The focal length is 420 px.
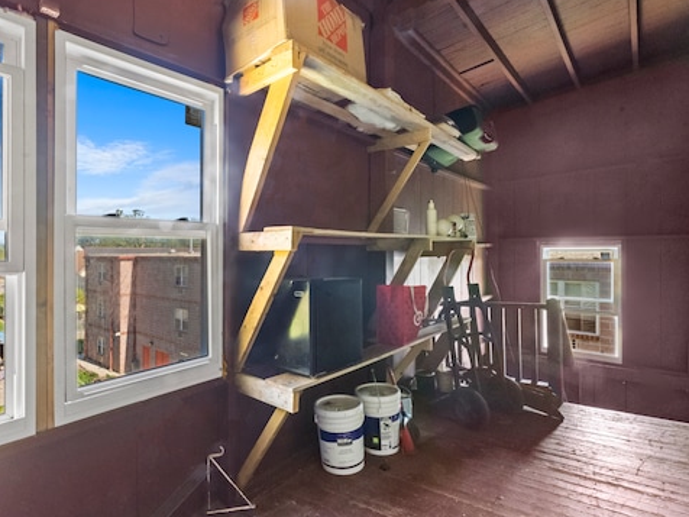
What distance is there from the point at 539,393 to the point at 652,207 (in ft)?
9.85

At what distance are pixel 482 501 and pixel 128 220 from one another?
2.14 m

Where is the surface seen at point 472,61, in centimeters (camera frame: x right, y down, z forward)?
(125, -197, 429)

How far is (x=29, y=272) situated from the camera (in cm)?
130

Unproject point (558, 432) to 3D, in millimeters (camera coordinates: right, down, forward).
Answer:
(1448, 1194, 3104)

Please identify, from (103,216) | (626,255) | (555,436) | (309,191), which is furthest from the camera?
(626,255)

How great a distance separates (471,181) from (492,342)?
2.48 metres

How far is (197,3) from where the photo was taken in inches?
72.0

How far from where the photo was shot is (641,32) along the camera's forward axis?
4365mm

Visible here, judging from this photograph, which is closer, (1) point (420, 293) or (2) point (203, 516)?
(2) point (203, 516)

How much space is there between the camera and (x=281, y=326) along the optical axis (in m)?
2.10

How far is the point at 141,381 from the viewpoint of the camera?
1657 mm

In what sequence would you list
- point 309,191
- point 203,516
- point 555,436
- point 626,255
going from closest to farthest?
1. point 203,516
2. point 309,191
3. point 555,436
4. point 626,255

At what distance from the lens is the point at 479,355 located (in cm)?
348

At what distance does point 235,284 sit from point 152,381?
0.59 meters

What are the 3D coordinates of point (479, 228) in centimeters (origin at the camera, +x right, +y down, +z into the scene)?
(171, -40, 560)

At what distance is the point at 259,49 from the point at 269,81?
0.13m

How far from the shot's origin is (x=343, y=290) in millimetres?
2137

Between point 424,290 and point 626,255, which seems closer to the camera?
point 424,290

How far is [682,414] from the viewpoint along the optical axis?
4.94m

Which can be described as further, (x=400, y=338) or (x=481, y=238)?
(x=481, y=238)

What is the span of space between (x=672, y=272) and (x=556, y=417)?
2771 millimetres

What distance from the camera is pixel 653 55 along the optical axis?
4890 mm
